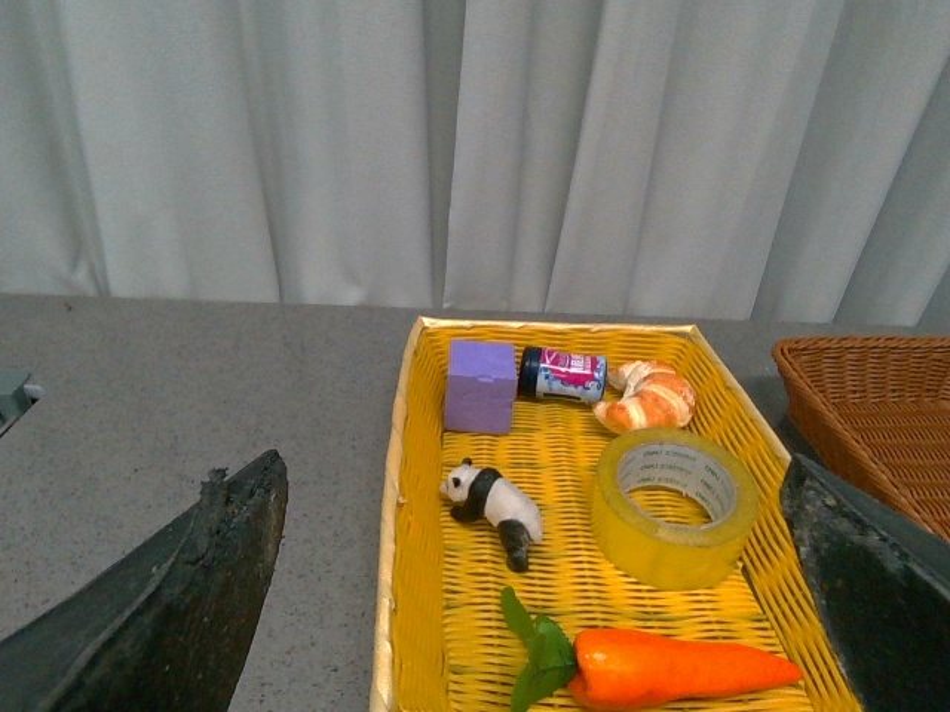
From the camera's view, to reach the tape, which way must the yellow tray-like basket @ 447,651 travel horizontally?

Right.

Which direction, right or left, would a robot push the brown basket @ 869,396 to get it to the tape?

Left.

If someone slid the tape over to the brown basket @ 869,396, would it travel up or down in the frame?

Up.

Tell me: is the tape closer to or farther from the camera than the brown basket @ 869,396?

Closer.

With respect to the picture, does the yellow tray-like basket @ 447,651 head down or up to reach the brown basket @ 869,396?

Up.

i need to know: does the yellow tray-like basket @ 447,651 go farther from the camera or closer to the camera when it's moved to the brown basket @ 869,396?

Farther.

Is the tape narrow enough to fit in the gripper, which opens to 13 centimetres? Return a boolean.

True

